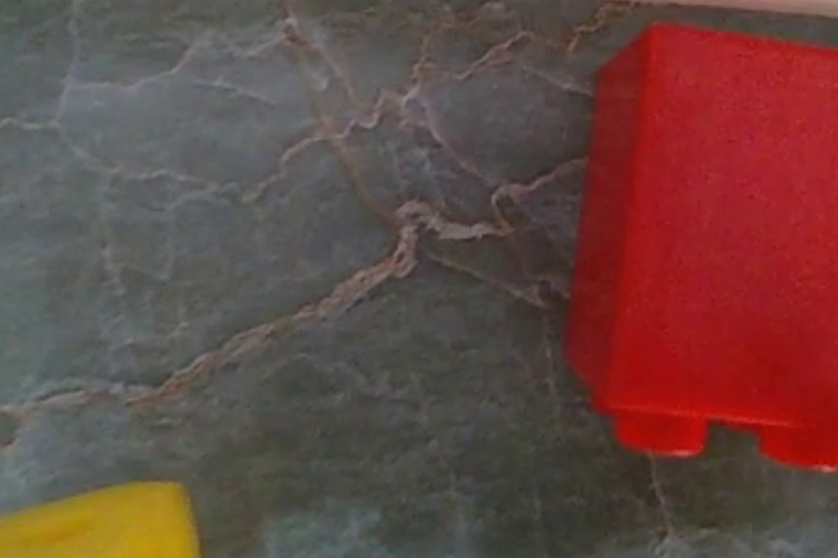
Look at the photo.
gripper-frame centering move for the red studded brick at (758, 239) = 2.1 centimetres right and 2.4 centimetres up
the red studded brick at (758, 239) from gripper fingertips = 3.5 centimetres
